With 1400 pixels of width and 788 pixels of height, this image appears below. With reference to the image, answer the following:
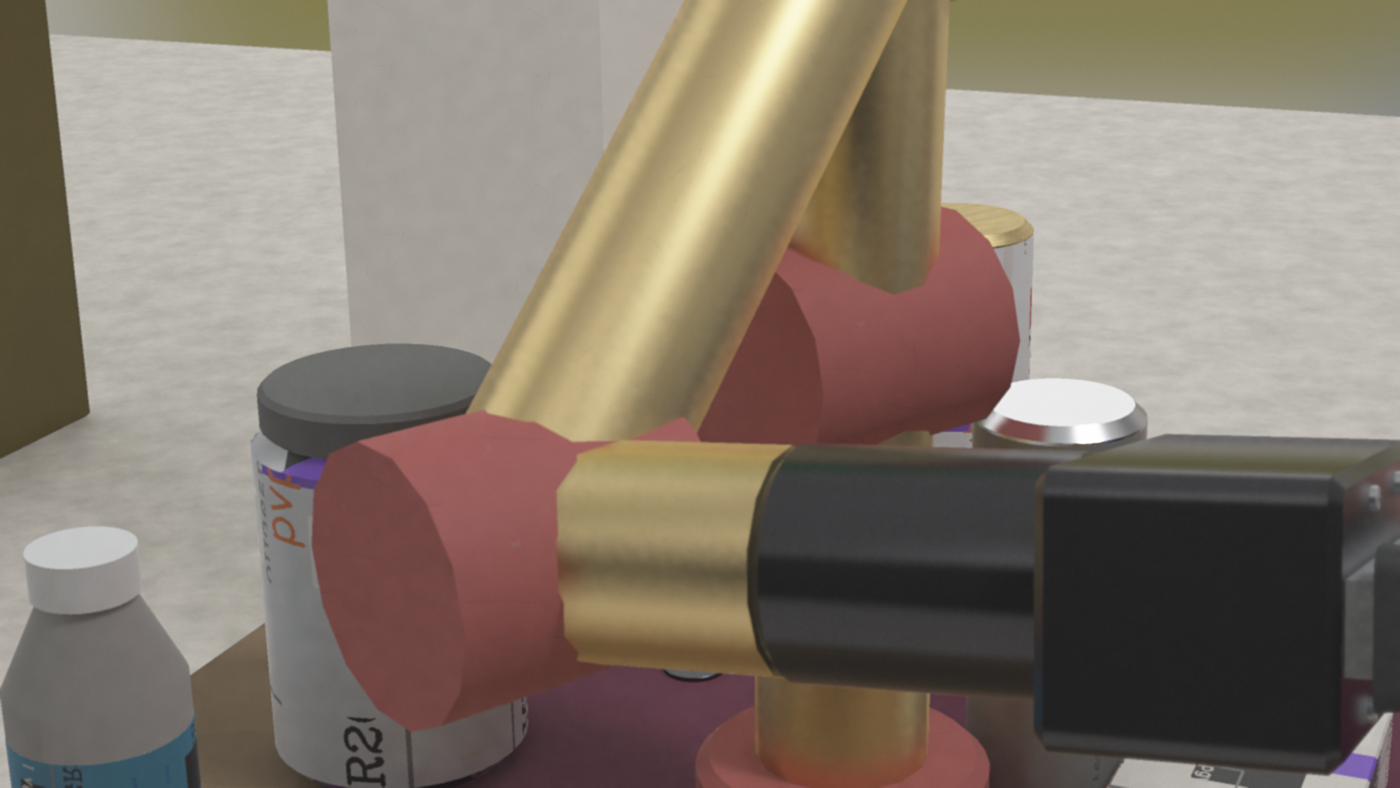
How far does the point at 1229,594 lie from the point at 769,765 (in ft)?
0.936

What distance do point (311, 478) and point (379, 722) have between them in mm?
84

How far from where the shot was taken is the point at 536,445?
20.52 inches

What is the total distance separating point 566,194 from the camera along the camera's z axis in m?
1.923

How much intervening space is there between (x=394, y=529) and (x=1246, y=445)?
0.615 ft

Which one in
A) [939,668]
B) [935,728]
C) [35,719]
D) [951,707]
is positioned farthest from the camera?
[951,707]

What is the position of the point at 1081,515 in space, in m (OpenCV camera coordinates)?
(0.072, 0.023, 0.431)

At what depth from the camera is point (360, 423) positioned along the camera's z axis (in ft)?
2.308

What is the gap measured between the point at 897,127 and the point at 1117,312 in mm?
3129

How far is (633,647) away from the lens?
1.679 ft

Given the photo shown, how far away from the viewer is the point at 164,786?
62.3 cm

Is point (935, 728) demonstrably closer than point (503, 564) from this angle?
No

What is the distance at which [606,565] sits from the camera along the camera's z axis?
505 mm

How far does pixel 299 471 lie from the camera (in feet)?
2.337

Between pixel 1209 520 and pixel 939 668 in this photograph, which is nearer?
pixel 1209 520

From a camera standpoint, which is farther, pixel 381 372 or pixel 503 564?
pixel 381 372

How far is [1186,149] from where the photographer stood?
478.8cm

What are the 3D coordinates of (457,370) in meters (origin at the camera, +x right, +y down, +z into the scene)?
(-0.079, -0.008, 0.746)

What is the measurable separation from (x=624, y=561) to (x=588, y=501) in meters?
0.017

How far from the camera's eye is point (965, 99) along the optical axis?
17.469 ft

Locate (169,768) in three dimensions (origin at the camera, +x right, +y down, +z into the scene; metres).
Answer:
(-0.145, 0.102, 0.623)

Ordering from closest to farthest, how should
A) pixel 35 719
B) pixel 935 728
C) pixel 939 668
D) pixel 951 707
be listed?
pixel 939 668, pixel 35 719, pixel 935 728, pixel 951 707

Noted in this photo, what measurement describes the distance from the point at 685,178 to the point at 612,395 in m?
0.058
